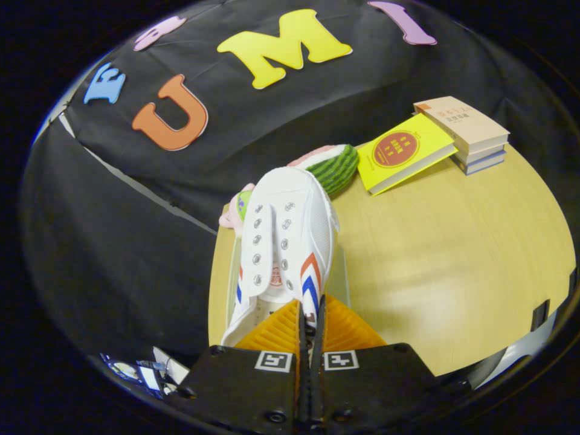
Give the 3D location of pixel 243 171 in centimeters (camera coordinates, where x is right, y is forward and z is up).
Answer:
(-19.9, 81.0, 22.5)

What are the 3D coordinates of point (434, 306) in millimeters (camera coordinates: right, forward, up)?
(276, 272, -199)

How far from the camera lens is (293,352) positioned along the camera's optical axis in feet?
0.24

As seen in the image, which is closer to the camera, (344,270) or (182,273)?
(344,270)

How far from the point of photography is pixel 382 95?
1.672 feet

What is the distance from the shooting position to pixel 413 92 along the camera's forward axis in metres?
0.47

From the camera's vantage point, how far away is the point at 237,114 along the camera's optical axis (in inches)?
23.79

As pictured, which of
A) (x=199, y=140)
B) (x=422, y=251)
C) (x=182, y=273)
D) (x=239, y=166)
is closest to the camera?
(x=422, y=251)

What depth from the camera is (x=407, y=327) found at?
28.1 cm

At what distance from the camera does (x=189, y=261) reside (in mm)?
937

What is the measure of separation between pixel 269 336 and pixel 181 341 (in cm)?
108.9

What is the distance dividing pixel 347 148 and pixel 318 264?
47.4 cm

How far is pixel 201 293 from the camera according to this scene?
930 millimetres

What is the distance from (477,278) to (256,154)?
829 millimetres

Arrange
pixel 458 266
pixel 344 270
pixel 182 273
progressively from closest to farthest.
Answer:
pixel 458 266 < pixel 344 270 < pixel 182 273

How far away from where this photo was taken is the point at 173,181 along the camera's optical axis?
836mm

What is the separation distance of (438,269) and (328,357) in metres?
0.38

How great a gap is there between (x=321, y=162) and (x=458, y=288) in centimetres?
46.2

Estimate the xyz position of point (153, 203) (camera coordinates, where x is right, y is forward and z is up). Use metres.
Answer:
(-0.709, 0.843, 0.087)

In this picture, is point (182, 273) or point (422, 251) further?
point (182, 273)

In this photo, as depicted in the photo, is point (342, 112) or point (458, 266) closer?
point (458, 266)

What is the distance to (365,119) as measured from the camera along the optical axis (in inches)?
23.65

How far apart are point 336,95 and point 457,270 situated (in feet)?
2.22
